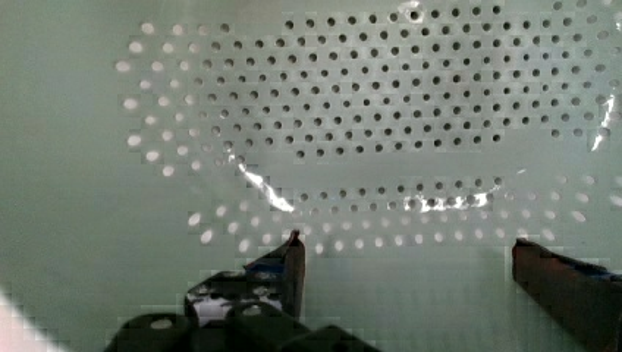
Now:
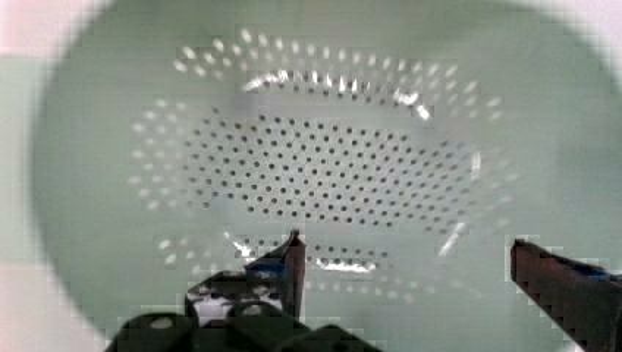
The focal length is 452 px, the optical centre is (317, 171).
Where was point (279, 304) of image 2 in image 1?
on the gripper
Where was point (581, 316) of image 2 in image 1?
on the gripper
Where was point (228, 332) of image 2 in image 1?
on the gripper
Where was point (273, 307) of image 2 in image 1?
on the gripper
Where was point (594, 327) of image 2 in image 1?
on the gripper
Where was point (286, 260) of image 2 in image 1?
on the gripper
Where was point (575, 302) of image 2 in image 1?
on the gripper
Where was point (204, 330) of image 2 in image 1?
on the gripper
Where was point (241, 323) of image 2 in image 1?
on the gripper
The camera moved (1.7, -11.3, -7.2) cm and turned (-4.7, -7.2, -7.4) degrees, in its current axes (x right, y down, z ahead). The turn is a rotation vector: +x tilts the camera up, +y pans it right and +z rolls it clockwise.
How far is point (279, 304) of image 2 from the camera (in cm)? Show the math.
In image 1: it moves with the camera, so can't triangulate
Depth ≈ 11.0 cm
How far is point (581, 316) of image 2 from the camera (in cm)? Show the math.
In image 1: it moves with the camera, so can't triangulate
Depth ≈ 12.9 cm
